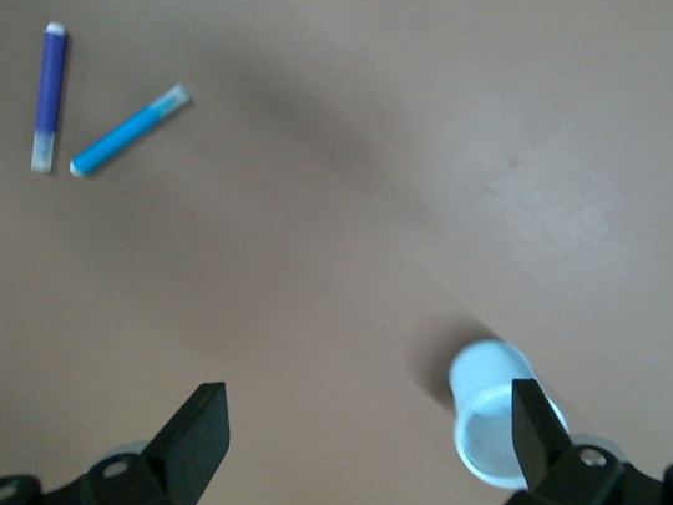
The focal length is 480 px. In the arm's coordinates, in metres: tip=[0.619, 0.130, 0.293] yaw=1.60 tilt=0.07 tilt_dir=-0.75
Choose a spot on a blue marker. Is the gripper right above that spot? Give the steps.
Blue marker: at (147, 117)
Spot straight below the gripper: (403, 223)
Offset right in the picture ≈ -0.232 m
Offset up in the picture ≈ 0.103 m
Picture right, in the arm's axes = (cos(yaw), sin(yaw)) = (cos(1.60), sin(1.60)) = (-0.029, 1.000)
Picture up, in the arm's axes = (-sin(yaw), cos(yaw)) = (-1.000, -0.029)
Move = offset right × picture right + offset up × picture up = -0.232 × (-0.029, 1.000) + 0.103 × (-1.000, -0.029) = (-0.096, -0.235) m
Target = tip + move = (0.619, 0.130) + (-0.096, -0.235) = (0.523, -0.105) m
Length of the move = √((-0.096)² + (-0.235)²) = 0.254 m
Lined up (within 0.02 m)? 0.254 ≥ 0.02, so no
